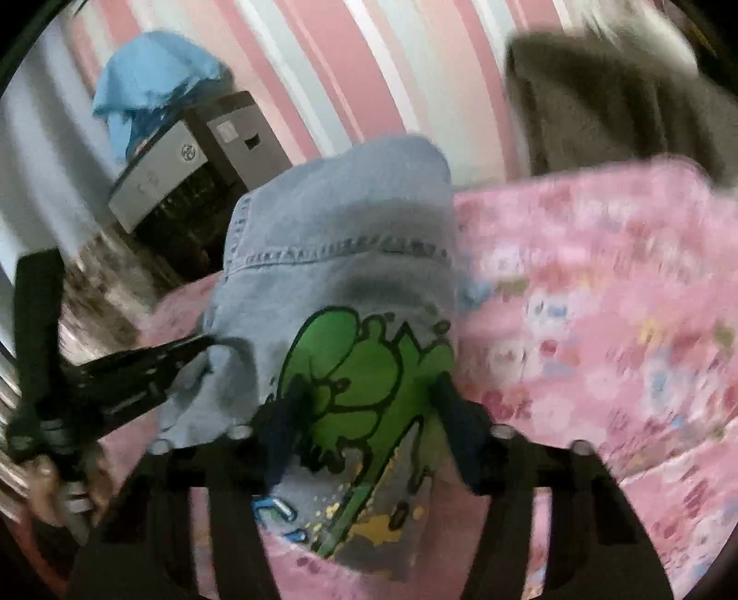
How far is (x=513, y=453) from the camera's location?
65 millimetres

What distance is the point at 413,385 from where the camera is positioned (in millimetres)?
116

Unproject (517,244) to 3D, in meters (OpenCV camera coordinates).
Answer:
(0.126, -0.050, 0.215)

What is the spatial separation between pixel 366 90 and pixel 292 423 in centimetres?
72.9

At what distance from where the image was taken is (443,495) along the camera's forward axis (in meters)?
0.12

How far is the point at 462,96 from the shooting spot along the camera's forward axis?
53.7cm

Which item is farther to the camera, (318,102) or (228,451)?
(318,102)

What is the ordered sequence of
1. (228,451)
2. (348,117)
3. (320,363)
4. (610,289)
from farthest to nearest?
(348,117) > (610,289) > (320,363) > (228,451)

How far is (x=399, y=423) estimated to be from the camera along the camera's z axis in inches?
4.25

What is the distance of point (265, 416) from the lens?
0.281 ft

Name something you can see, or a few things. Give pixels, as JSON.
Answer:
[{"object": "denim", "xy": [342, 277]}]

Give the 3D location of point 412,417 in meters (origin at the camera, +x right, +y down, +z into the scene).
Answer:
(0.018, 0.047, 0.111)

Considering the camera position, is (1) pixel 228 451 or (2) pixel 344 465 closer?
(1) pixel 228 451

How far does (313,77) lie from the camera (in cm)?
52.8

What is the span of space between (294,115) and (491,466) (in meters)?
0.80

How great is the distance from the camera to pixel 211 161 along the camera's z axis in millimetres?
410

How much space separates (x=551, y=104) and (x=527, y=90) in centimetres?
11.5

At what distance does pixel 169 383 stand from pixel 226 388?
44 millimetres
